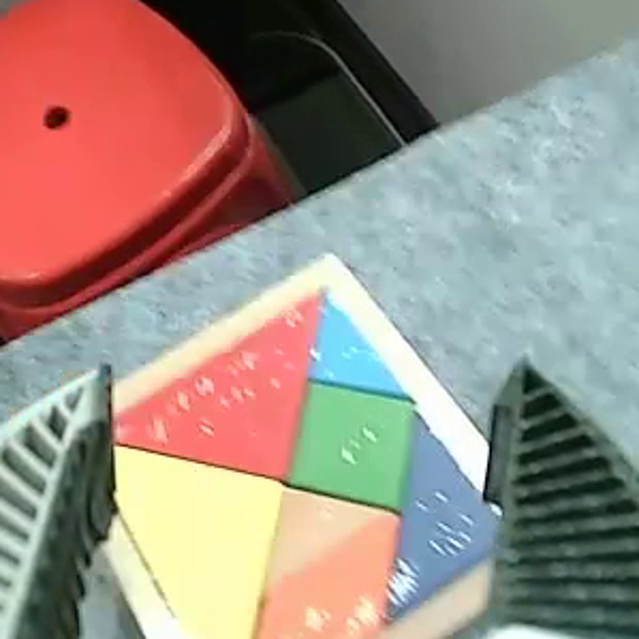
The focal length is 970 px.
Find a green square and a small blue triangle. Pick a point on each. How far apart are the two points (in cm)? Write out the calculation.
Green square: pixel (353, 441), depth ≈ 26.9 cm
Small blue triangle: pixel (349, 362), depth ≈ 27.7 cm
Offset in the image plane ≈ 2.1 cm
Depth offset = 27.7 − 26.9 = 0.8 cm
Distance = √(offset in the image plane² + depth offset²) = √(2.1² + 0.8²) = 2.2 cm
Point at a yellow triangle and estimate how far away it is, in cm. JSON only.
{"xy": [201, 520], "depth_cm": 26.4}
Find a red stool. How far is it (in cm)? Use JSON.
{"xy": [73, 148], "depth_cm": 57.2}
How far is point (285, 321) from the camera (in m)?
0.28
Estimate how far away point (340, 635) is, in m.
0.25
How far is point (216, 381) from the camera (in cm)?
27.8
